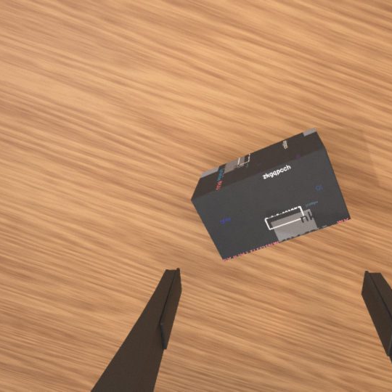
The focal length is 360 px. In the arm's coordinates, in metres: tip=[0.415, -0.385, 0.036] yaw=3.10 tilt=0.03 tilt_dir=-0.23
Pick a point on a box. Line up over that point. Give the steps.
Box: at (270, 196)
Where the gripper would land: (268, 212)
Gap right in the image ≈ 0.001 m
Gap up in the image ≈ 0.012 m
Image right, in the arm's axes = (cos(yaw), sin(yaw)) = (cos(3.10), sin(3.10)) = (-0.999, 0.042)
Image up, in the arm's axes = (-sin(yaw), cos(yaw)) = (-0.042, -0.999)
Move = gap right × image right + gap up × image up = 0.001 × (-0.999, 0.042) + 0.012 × (-0.042, -0.999) = (-0.002, -0.012) m
New position = tip + move = (0.415, -0.385) + (-0.002, -0.012) = (0.413, -0.397) m
Length of the move = √((-0.002)² + (-0.012)²) = 0.012 m
Already lined up (within 0.02 m)? 0.012 < 0.02, so yes
